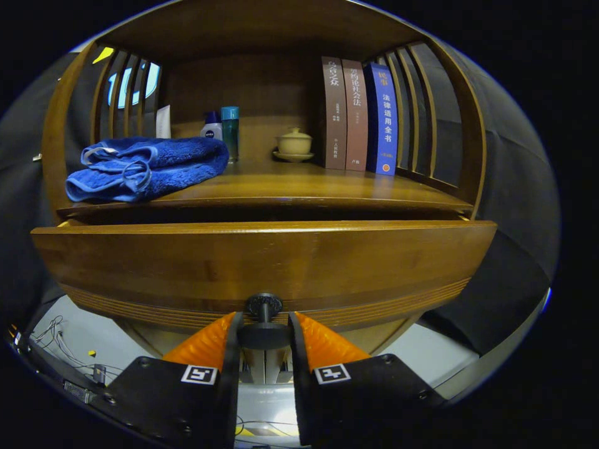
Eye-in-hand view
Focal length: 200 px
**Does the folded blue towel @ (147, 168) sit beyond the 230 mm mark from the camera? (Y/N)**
N

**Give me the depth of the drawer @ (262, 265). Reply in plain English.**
In this image, the depth of the drawer @ (262, 265) is roughly 121 mm.

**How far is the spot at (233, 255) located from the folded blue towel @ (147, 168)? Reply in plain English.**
The segment joining the spot at (233, 255) and the folded blue towel @ (147, 168) has a length of 108 mm.

